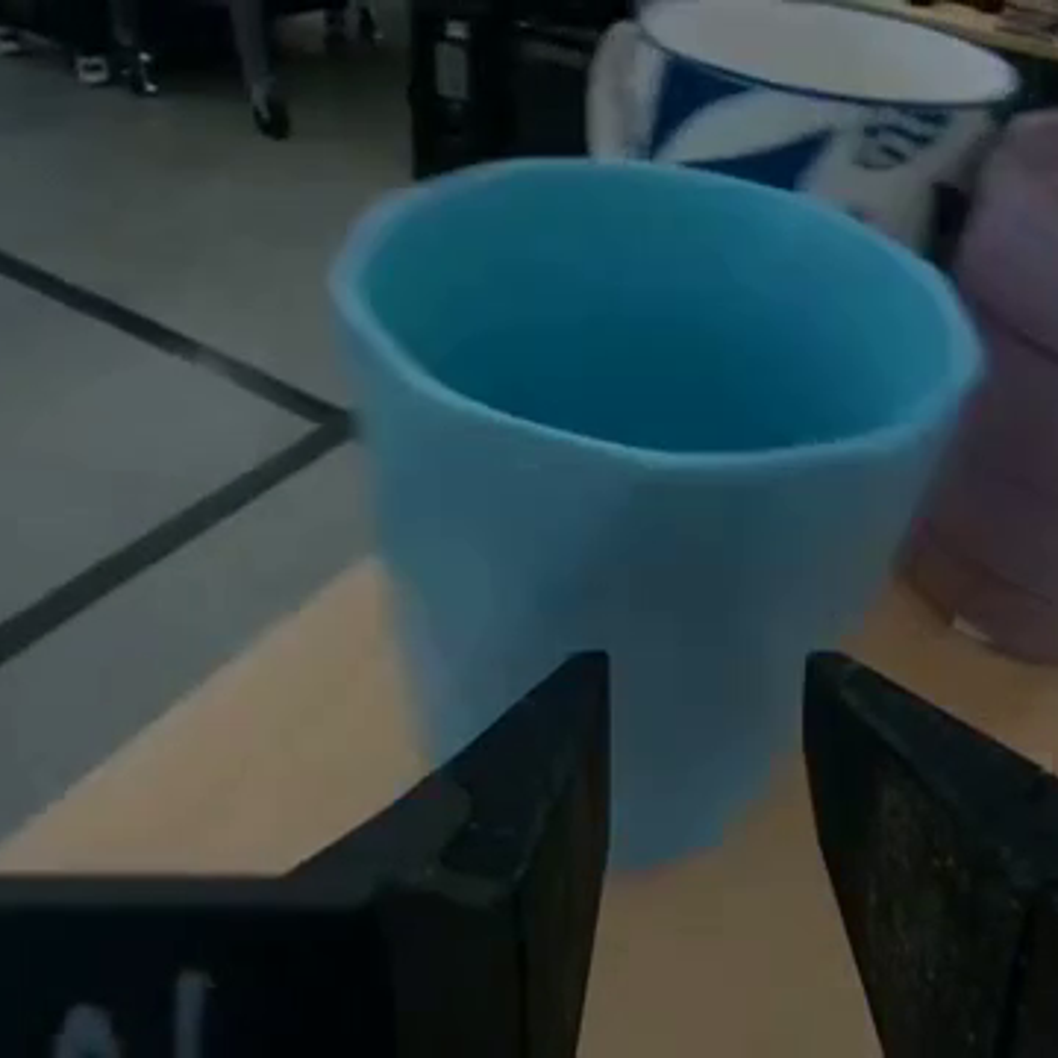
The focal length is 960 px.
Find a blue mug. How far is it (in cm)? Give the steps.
Pixel: (665, 362)
Edges: (426, 734), (748, 184)
Apparent size = √((748 − 426)² + (734 − 184)²) = 637 px
Real size ≈ 10.4 cm
Distance = focal length × real size / apparent size = 960 × 10.4 / 637 = 15.7 cm
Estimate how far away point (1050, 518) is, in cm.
19.3
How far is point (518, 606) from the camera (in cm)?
11.9
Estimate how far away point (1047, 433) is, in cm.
18.3
